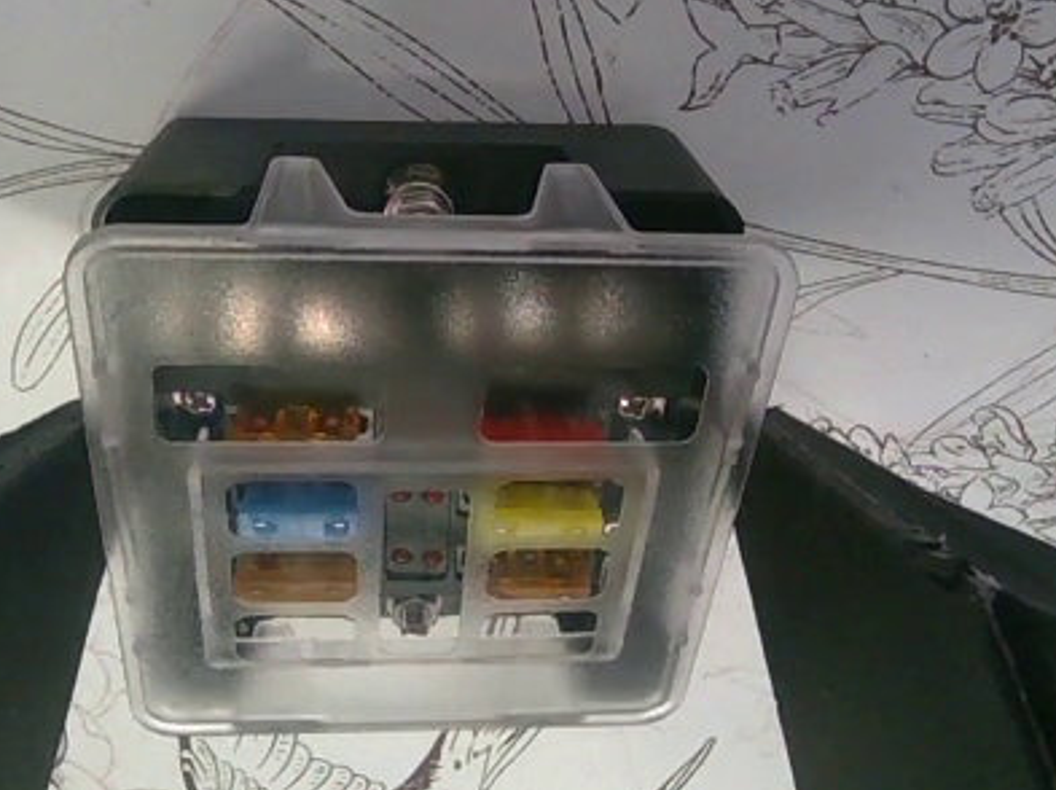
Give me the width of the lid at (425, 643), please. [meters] 0.085 m
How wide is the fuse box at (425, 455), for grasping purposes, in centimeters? 8.6 cm
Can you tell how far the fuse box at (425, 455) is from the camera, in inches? 5.4 in
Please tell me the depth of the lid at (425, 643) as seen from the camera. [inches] 6.0 in
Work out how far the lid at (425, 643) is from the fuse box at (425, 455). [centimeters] 3.4 cm
